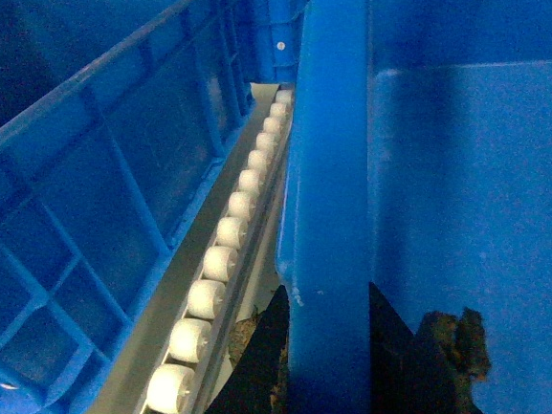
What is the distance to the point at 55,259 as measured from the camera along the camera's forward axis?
8.33 inches

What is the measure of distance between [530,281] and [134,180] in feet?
0.830

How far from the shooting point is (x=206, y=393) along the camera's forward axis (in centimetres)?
26.7

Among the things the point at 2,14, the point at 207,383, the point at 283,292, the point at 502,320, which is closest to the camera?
the point at 283,292

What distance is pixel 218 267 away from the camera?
0.327 m

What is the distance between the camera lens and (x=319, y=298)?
0.069 meters

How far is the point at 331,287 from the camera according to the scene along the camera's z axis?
70 millimetres

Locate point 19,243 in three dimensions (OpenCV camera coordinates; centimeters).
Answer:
(-12.5, 1.8, 19.1)

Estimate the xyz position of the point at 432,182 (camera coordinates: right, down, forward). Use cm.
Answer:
(10.0, -1.6, 24.1)

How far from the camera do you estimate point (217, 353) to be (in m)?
0.290

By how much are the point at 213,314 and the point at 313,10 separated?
0.806 ft

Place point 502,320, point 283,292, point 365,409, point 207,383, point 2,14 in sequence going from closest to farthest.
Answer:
point 365,409 → point 283,292 → point 502,320 → point 207,383 → point 2,14

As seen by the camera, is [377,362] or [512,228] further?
[512,228]

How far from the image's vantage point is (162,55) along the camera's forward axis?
0.976ft

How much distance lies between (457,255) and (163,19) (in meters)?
0.261

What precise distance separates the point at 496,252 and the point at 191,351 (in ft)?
0.692

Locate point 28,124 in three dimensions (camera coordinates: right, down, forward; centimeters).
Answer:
(-11.9, -4.0, 18.9)

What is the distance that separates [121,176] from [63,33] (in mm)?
378

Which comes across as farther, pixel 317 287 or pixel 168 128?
pixel 168 128

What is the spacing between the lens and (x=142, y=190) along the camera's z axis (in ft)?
0.933

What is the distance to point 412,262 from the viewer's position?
0.720ft

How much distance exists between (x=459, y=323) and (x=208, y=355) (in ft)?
0.836
